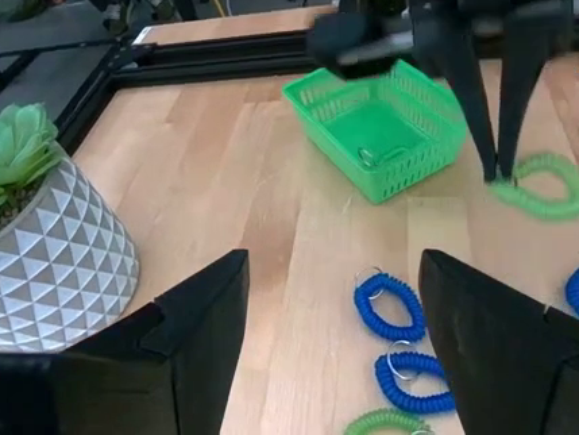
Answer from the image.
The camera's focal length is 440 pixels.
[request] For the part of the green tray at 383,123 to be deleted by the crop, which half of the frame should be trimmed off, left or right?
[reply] right
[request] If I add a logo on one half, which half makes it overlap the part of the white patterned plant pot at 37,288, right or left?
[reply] left
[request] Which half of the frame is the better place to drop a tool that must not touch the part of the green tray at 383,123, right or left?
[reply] left
